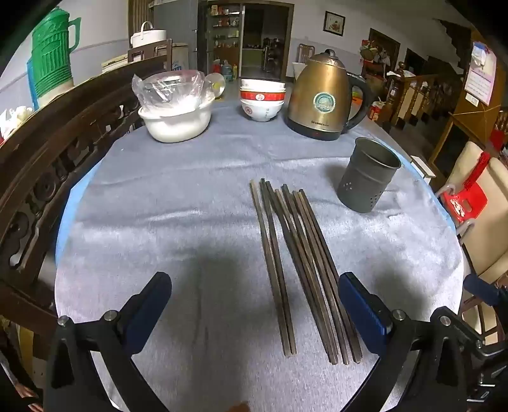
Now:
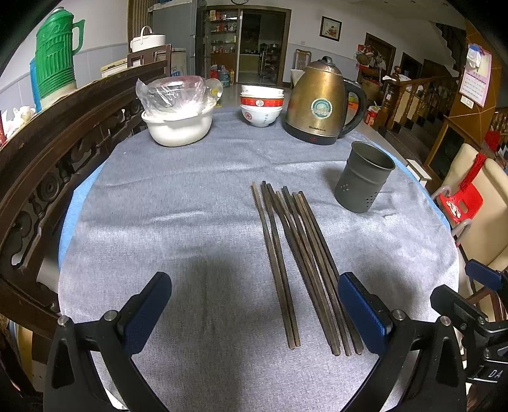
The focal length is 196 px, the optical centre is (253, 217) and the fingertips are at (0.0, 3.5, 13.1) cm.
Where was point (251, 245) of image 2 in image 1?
[248, 247]
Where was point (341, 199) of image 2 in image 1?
[344, 198]
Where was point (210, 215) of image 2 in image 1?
[206, 214]
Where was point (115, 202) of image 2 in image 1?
[110, 202]
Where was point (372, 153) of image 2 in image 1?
[376, 150]
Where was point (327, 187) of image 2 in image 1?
[330, 185]
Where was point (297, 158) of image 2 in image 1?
[299, 155]
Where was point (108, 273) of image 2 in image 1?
[103, 275]
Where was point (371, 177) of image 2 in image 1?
[376, 175]
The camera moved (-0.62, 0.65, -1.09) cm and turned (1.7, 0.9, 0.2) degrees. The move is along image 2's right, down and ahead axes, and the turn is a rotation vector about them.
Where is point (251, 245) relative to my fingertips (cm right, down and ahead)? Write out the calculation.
In image 1: (248, 247)
Lens distortion: small
With the camera's turn undone = (248, 247) rotated by (-1.7, -0.9, -0.2) degrees = (245, 253)
Disparity in y = 253 - 245 = 8 px, too small to triangulate
Estimated depth: about 21.2 cm
Right of the camera = (x - centre x) * depth / focal length = (251 - 253) * 21.2 / 196 = -0.2 cm
Down from the camera = (y - centre y) * depth / focal length = (245 - 217) * 21.2 / 196 = 3.0 cm
Offset = (right, down, depth) - fingertips = (-0.2, 3.0, 21.2) - (0.0, 3.5, 13.1) = (-0.2, -0.5, 8.1) cm
Between the fingers? no
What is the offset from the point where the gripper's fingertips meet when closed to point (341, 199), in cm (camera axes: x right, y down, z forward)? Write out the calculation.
In image 1: (344, 198)
Lens distortion: small
With the camera's turn undone = (344, 198) rotated by (-1.7, -0.9, -0.2) degrees = (340, 204)
Disparity in y = 204 - 199 = 5 px, too small to triangulate
Estimated depth: about 26.4 cm
Right of the camera: about 12.8 cm
Down from the camera: about -2.7 cm
Offset = (right, down, depth) - fingertips = (12.8, -2.7, 26.4) - (0.0, 3.5, 13.1) = (12.8, -6.2, 13.3) cm
Between the fingers? no
